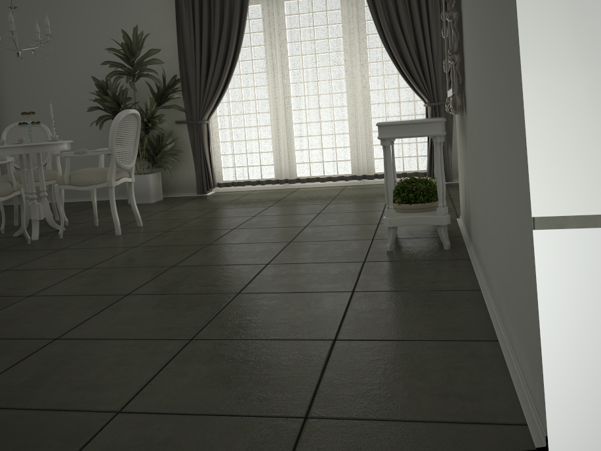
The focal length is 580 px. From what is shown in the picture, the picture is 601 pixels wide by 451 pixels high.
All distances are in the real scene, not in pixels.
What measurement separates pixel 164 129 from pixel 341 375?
5995 mm

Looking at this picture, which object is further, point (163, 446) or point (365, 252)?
point (365, 252)

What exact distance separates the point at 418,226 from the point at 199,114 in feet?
11.9

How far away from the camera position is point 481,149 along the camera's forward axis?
2.62 meters

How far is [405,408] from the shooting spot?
1.72 meters

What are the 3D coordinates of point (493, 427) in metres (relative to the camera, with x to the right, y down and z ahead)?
(0.51, 0.53, 1.59)

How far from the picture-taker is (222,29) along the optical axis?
6735 mm

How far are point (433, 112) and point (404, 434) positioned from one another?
206 inches

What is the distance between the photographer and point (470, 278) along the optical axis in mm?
2931

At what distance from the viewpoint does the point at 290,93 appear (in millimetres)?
6884

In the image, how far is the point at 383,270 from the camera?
321 cm

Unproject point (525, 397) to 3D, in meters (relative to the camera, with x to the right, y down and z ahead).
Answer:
(0.65, 0.49, 1.72)

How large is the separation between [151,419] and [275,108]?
5562mm

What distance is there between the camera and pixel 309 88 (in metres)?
6.85

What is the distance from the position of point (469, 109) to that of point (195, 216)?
3.28 metres

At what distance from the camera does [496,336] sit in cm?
218

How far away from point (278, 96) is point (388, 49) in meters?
1.42

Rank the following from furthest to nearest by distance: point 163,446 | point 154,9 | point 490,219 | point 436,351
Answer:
1. point 154,9
2. point 490,219
3. point 436,351
4. point 163,446

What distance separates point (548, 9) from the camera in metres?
4.08

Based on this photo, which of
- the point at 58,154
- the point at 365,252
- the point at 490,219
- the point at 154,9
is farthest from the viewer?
the point at 154,9

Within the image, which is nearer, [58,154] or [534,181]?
[534,181]

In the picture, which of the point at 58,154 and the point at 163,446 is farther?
the point at 58,154

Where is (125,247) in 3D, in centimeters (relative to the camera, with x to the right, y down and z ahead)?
(-131, 16, 439)
